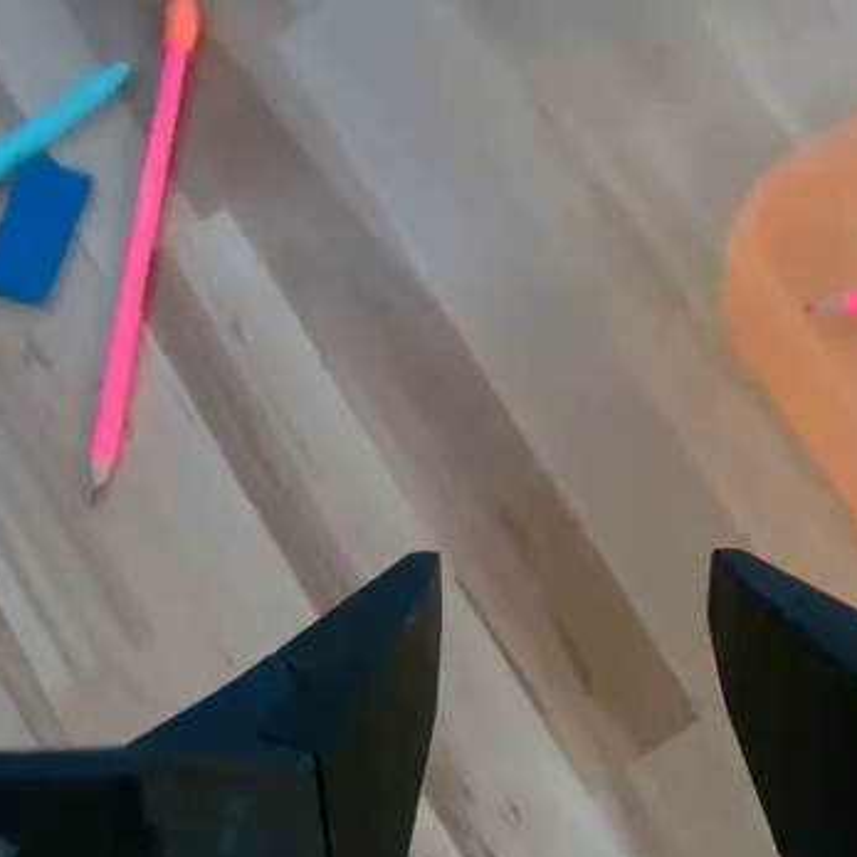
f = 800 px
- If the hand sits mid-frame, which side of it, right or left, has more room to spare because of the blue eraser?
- Right
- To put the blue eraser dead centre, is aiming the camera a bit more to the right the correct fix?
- No
